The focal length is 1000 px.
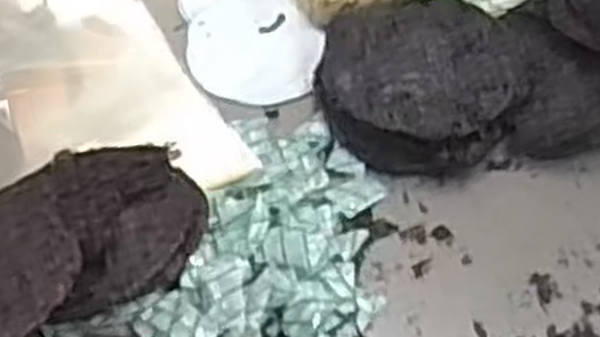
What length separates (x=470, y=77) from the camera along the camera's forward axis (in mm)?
1005

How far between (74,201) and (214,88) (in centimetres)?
22.9

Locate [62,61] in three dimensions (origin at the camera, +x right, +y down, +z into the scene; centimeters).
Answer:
(-27.6, -12.5, 120.4)

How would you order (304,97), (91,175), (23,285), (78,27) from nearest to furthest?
(23,285), (91,175), (304,97), (78,27)

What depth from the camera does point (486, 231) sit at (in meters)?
0.949

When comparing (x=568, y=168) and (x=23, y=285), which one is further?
(x=568, y=168)

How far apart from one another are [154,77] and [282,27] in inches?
5.87

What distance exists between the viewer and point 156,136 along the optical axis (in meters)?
1.033

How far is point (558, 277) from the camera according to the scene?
91.3 centimetres

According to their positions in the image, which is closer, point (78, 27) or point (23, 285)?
point (23, 285)

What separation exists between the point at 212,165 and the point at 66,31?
0.330 meters

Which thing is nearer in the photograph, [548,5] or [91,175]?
[91,175]

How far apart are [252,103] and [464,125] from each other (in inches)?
8.95

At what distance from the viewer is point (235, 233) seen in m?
0.903

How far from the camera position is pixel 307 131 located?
102.4cm

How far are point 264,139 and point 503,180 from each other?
244 mm

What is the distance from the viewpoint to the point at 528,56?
1.069m

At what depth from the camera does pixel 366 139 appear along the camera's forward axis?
3.257 feet

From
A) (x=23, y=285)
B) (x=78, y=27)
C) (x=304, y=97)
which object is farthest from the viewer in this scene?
(x=78, y=27)

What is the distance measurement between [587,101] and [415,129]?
0.606ft

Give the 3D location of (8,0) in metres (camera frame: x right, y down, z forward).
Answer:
(-0.343, -0.200, 1.229)

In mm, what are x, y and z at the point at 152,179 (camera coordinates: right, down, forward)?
(-130, 9, 915)

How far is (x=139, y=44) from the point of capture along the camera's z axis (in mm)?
1130
